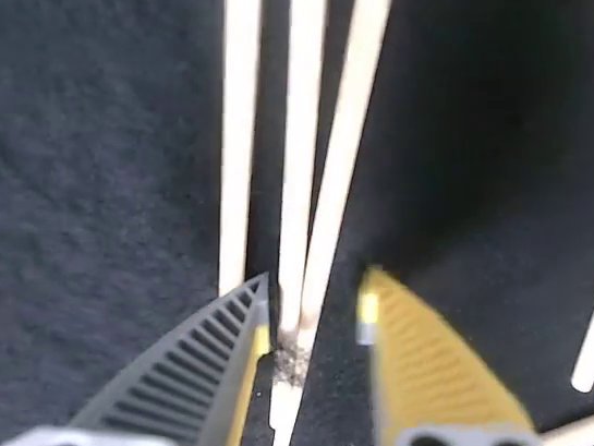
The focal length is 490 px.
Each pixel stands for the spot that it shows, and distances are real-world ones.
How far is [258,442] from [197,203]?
97 millimetres

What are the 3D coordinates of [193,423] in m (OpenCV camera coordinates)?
(-0.018, 0.034, 0.085)

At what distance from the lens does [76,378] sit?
0.512ft

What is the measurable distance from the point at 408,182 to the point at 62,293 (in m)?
0.099

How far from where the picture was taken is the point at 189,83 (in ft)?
0.372

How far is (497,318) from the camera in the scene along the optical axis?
5.94 inches

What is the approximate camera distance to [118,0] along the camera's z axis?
104 mm

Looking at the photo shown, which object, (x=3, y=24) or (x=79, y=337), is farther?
(x=79, y=337)

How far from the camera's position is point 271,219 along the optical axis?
5.18 inches

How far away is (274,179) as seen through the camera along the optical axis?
125 mm

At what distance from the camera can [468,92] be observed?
0.114 m

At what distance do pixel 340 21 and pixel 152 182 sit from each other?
6.0 centimetres

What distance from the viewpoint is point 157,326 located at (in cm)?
14.8

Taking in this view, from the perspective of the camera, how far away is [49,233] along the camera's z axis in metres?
0.130

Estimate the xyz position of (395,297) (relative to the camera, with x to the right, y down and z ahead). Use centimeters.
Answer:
(2.4, 1.8, 11.9)

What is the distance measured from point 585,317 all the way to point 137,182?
0.456 feet

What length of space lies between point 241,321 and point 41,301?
2.47 inches

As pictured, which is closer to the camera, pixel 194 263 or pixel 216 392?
pixel 216 392

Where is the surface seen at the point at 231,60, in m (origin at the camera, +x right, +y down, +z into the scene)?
(-0.015, -0.036, 0.110)

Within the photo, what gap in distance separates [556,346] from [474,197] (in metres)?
0.067

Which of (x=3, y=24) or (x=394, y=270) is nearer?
(x=3, y=24)
